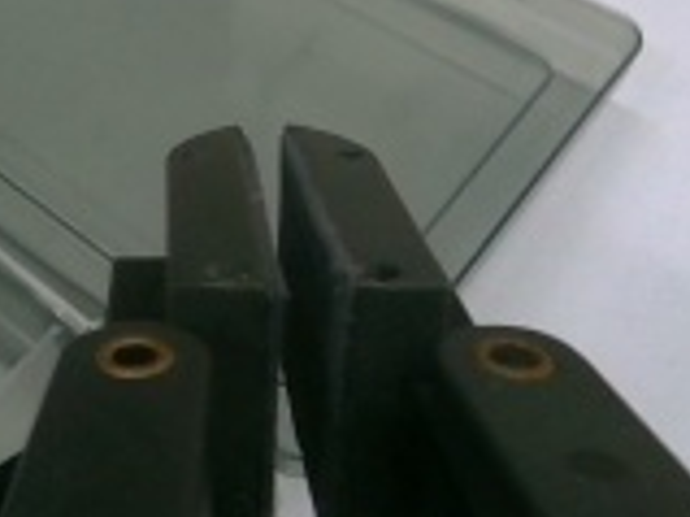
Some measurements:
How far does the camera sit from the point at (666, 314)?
22.7 cm
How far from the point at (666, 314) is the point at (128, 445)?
18.6 cm
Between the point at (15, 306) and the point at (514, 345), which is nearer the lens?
the point at (514, 345)
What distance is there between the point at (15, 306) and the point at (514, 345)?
16.8 cm
